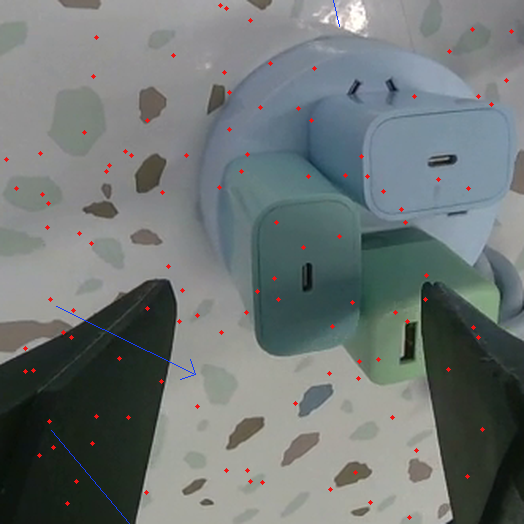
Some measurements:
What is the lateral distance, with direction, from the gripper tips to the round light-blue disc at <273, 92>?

Left: 0.8 cm.

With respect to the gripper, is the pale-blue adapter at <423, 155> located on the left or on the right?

Right.

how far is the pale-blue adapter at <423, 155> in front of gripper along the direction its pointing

2.6 cm.

